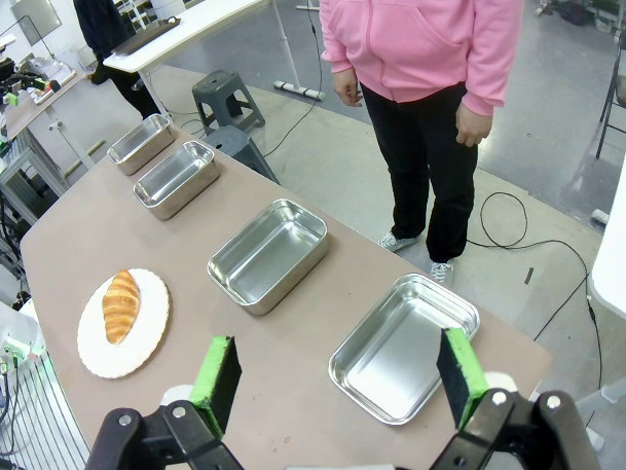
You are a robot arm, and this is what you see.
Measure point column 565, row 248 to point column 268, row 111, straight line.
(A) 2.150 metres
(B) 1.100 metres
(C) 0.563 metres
A
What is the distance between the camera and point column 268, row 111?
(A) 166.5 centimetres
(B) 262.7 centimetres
B
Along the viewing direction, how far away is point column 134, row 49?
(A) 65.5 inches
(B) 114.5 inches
A
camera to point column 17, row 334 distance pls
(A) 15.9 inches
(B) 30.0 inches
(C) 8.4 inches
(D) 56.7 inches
B
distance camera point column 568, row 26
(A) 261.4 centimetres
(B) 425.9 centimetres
A
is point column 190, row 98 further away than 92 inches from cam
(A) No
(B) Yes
B
